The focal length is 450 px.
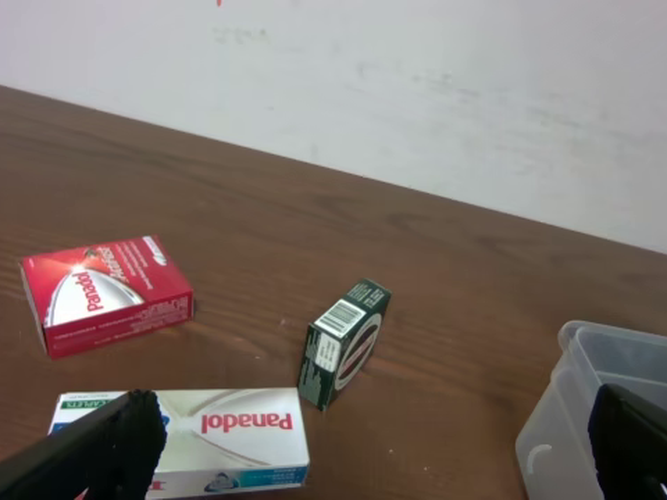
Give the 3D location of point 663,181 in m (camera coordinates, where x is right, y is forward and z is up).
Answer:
(0.436, 0.561, 0.091)

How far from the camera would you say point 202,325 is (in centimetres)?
33.1

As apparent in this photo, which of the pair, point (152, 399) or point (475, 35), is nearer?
point (152, 399)

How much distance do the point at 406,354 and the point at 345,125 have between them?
33.6 cm

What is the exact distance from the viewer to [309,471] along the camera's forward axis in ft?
0.83

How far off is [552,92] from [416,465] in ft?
1.51

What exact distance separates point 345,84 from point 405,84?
2.86 inches

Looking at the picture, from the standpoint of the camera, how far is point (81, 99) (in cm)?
60.3

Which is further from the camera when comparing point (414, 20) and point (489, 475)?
point (414, 20)

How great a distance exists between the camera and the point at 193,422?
9.31 inches

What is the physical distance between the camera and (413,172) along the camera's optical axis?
59.9cm

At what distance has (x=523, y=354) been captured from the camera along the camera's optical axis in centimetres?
37.4

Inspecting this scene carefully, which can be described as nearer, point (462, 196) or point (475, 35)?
point (475, 35)

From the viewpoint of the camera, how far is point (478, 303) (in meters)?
0.42

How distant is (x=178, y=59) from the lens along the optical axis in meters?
0.56

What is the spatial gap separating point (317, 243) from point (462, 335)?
165mm

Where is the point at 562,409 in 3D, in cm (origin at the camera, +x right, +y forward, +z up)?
(12.5, 23.6, -8.7)

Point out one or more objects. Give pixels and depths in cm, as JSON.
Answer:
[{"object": "small green box", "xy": [348, 345], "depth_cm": 26.7}, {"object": "red box", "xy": [106, 295], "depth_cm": 29.7}, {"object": "white Panadol box", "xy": [218, 438], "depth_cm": 23.2}]
